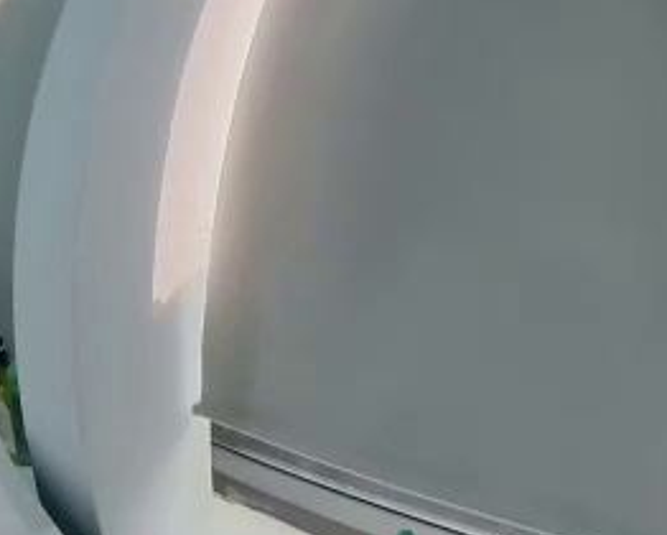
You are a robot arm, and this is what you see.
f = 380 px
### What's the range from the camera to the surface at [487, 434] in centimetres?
I'd say 31.8 cm.

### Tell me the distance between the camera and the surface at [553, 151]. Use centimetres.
Somewhere near 32.0 cm.

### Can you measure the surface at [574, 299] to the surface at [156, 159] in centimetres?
approx 46.8 cm

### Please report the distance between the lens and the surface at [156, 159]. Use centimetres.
The camera is 46.7 cm from the surface at [156, 159].

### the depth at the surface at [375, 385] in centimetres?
I'd estimate 38.6 cm.

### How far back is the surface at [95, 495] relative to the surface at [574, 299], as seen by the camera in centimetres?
That's about 10.6 cm.

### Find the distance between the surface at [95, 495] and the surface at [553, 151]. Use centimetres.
About 61.7 cm apart.

